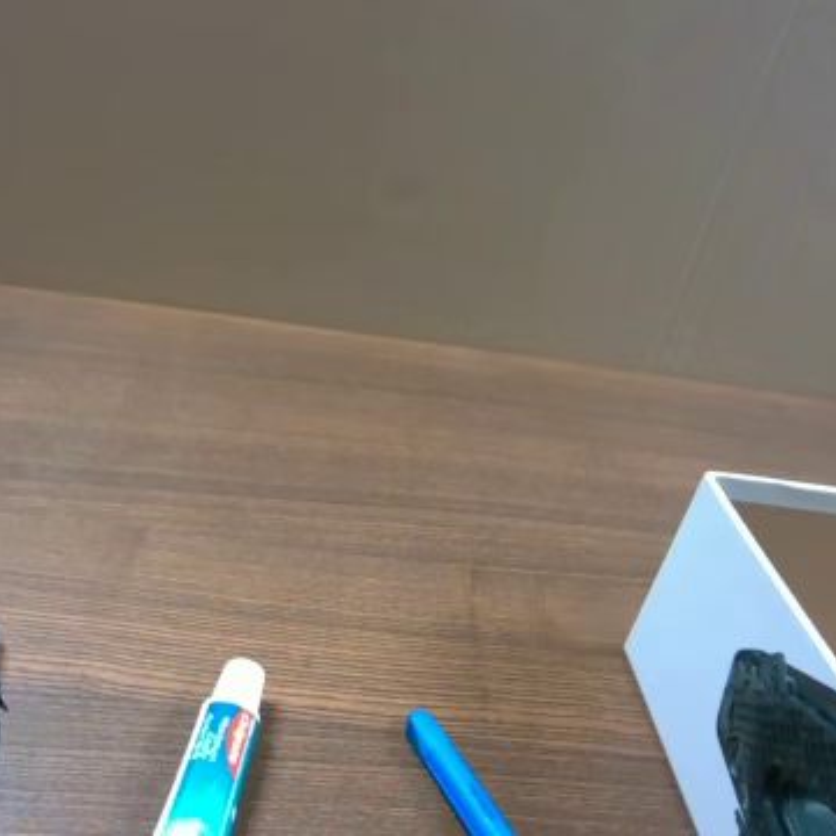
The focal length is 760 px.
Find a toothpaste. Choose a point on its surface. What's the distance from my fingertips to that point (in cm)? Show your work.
Where the fingertips would meet: pixel (356, 687), depth ≈ 9.5 cm
Toothpaste: pixel (210, 748), depth ≈ 25.2 cm
Ahead = object depth - fingertip depth = 25.2 - 9.5 = 15.7 cm
Right of the fingertips ≈ -5.1 cm
Down from the fingertips ≈ 7.6 cm
Total distance = √(ahead² + right² + down²) = √(15.7² + (-5.1)² + 7.6²) = 18.2 cm
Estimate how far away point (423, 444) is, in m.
0.486
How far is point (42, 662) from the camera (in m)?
0.296
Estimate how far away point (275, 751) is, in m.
0.278
